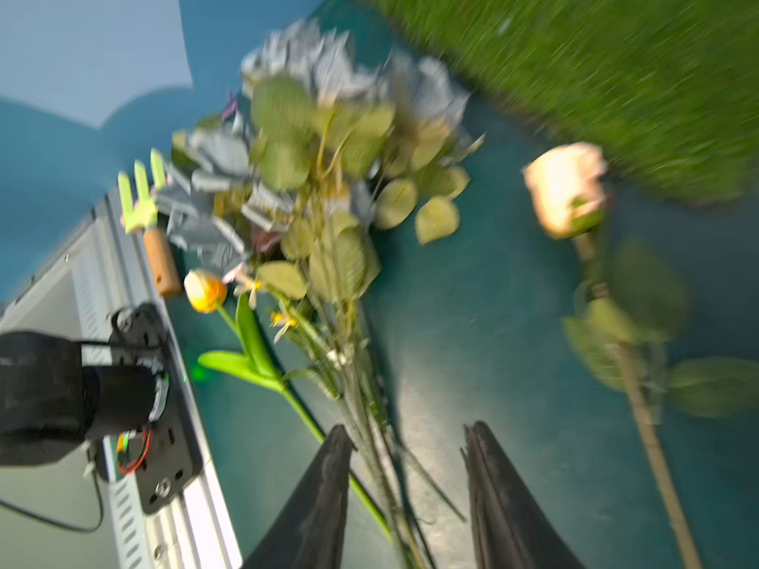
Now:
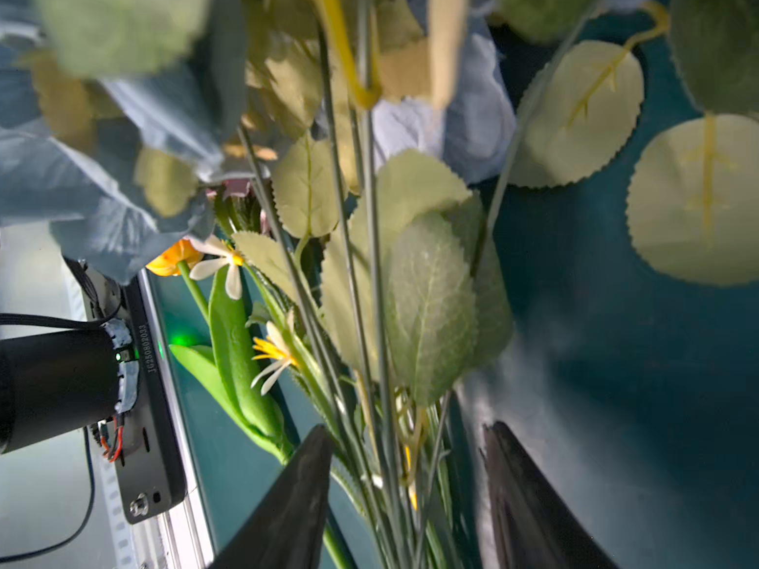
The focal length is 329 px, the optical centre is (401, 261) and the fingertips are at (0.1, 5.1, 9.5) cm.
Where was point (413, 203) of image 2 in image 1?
[341, 226]
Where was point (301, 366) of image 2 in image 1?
[297, 324]
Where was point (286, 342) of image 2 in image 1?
[288, 313]
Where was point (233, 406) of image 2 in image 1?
[251, 368]
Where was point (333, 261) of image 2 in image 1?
[315, 256]
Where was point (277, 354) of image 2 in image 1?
[282, 319]
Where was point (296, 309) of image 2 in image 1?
[291, 299]
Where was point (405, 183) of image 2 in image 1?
[338, 220]
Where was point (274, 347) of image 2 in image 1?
[281, 315]
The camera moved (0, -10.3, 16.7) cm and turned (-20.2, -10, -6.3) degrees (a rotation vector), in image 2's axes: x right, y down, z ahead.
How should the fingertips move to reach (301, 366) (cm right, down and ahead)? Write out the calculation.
Same point in image 1: (297, 324)
Lens distortion: small
Corrected for the turn = (297, 324) rotated by (20.2, 10, 6.3) degrees = (358, 198)
Parallax in y = 198 - 366 = -168 px
Pixels from centre = 198 - 261 = -63 px
Depth = (focal length * move down - pixels from centre * move ahead) / parallax = (329 * (-10.3) - (-63) * 16.7) / (-168) = (-3388.7 - (-1052.1)) / (-168) = -2336.6 / (-168) = 13.9 cm
Right of the camera: about -4.2 cm
Down from the camera: about 4.1 cm
Offset = (right, down, depth) - fingertips = (-4.2, 4.1, 13.9) - (0.1, 5.1, 9.5) = (-4.3, -1.0, 4.4) cm
Between the fingers? no
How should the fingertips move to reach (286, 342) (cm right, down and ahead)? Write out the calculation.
Same point in image 1: (288, 313)
Lens distortion: small
Corrected for the turn = (288, 313) rotated by (20.2, 10, 6.3) degrees = (350, 187)
Parallax in y = 187 - 342 = -155 px
Pixels from centre = 187 - 261 = -74 px
Depth = (focal length * move down - pixels from centre * move ahead) / parallax = (329 * (-10.3) - (-74) * 16.7) / (-155) = (-3388.7 - (-1235.8)) / (-155) = -2152.9 / (-155) = 13.9 cm
Right of the camera: about -4.9 cm
Down from the camera: about 3.2 cm
Offset = (right, down, depth) - fingertips = (-4.9, 3.2, 13.9) - (0.1, 5.1, 9.5) = (-5.0, -1.9, 4.4) cm
Between the fingers? no
